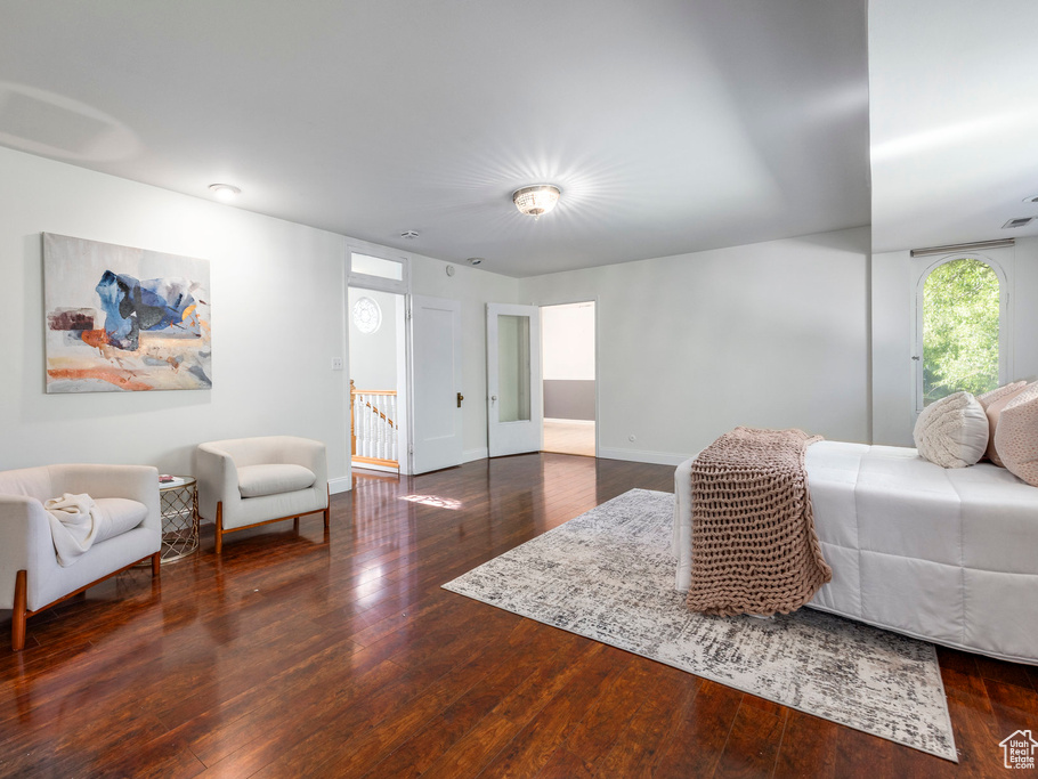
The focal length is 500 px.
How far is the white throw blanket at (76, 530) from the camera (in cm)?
242.8
